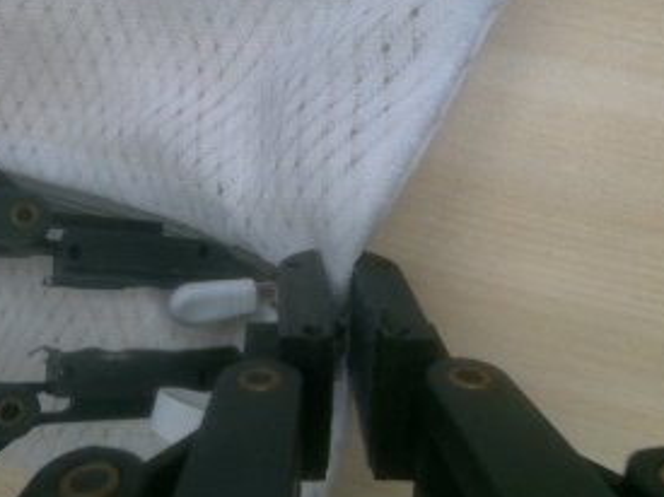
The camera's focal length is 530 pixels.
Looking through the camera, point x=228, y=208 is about 137 mm away.
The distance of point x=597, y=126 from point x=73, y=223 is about 139 mm.
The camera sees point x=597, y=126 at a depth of 148 mm.
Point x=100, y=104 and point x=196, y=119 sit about 32 mm from each other.
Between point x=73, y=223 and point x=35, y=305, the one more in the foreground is point x=73, y=223.
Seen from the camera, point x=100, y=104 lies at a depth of 151 mm.
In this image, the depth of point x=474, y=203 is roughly 152 mm.
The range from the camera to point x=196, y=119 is 147 mm.
